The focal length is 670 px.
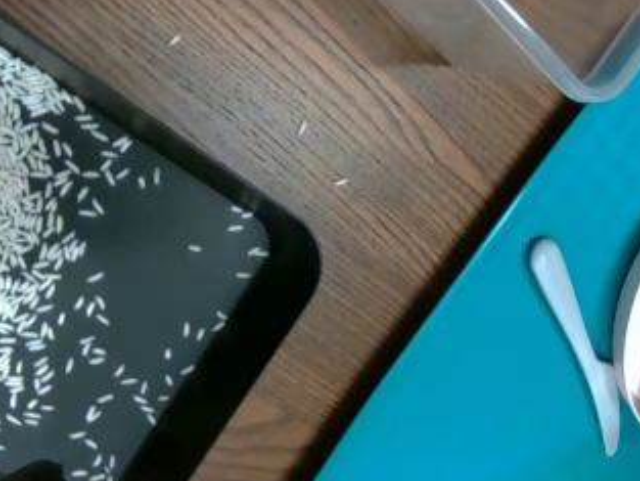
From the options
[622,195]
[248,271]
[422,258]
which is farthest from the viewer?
[622,195]

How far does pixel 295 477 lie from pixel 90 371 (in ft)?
0.398

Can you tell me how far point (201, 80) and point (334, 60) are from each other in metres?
0.060

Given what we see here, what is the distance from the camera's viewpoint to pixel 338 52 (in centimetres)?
30.2

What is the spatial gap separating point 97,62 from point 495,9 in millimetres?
153

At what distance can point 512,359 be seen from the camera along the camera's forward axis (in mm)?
378

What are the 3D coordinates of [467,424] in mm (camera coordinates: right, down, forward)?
(86, 107, 377)

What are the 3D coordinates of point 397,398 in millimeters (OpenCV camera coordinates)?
(42, 85, 354)

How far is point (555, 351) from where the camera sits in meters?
0.389

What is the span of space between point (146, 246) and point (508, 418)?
0.235 metres

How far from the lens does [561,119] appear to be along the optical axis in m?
0.354

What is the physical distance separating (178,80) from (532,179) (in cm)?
18.0

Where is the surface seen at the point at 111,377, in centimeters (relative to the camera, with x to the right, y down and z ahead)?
(-8.9, 6.0, 29.6)

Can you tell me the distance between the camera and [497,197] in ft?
1.151

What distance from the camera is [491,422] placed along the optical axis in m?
0.384

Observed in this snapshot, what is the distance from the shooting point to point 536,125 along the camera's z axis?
34.9cm

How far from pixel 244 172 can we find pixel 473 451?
0.706 ft

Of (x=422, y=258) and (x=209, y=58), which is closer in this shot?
(x=209, y=58)

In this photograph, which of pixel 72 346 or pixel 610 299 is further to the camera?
pixel 610 299

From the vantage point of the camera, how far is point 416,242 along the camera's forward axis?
34.0 centimetres

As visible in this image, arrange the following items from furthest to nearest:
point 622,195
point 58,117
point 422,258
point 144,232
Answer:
point 622,195, point 422,258, point 144,232, point 58,117

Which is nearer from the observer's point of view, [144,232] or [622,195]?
[144,232]

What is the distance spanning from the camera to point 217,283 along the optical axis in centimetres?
30.3
